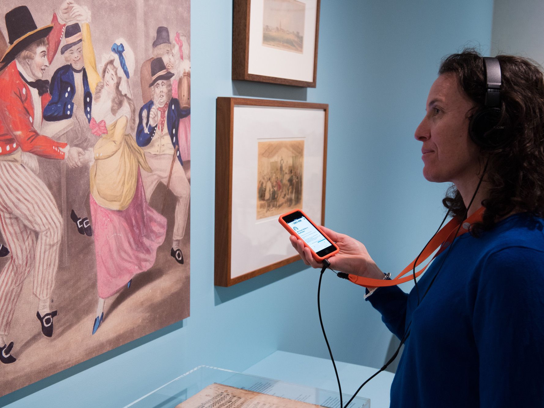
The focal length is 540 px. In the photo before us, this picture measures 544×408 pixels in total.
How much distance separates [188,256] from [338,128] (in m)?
1.01

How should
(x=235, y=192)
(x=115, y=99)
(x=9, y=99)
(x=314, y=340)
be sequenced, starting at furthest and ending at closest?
1. (x=314, y=340)
2. (x=235, y=192)
3. (x=115, y=99)
4. (x=9, y=99)

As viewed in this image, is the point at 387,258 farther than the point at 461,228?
Yes

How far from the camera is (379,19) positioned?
2.41 metres

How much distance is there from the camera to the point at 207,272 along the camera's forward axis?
1.55 metres

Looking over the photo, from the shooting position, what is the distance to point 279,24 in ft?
5.52

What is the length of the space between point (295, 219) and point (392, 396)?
535 mm

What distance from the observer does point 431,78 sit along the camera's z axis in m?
2.99

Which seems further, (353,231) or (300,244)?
(353,231)

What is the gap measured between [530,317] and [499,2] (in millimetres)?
3195

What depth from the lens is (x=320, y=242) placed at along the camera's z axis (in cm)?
137

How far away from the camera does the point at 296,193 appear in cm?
188

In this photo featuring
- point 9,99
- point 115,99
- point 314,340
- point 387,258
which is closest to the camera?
point 9,99

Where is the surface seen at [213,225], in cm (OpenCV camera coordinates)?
(-17, 6, 156)

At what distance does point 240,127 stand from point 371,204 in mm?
1158

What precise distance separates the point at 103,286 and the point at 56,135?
1.12 feet

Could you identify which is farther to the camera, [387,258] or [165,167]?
[387,258]

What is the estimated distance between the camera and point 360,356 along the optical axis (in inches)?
104

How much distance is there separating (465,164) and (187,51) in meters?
0.74

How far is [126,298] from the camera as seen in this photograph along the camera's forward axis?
124cm

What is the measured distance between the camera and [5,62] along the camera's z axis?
939mm

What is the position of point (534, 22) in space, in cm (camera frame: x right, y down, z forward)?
(158, -110, 323)

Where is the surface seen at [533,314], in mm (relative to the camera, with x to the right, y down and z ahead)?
(358, 152, 736)
